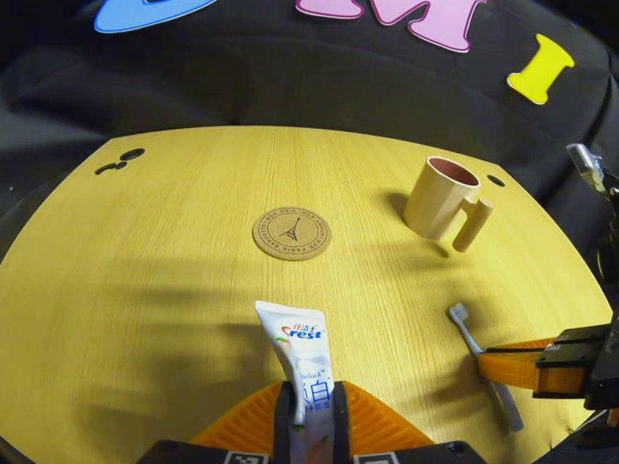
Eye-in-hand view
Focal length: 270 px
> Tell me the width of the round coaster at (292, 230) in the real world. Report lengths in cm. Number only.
9.1
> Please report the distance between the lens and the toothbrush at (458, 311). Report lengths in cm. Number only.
26.9
